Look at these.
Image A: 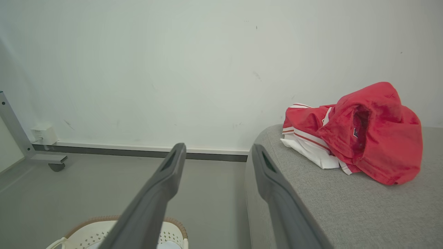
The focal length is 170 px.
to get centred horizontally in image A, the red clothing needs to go left.
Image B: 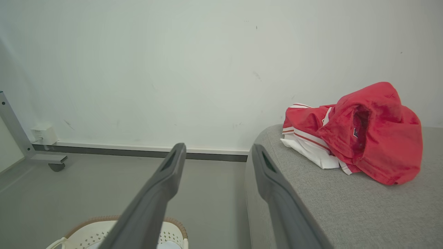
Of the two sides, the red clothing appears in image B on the right.
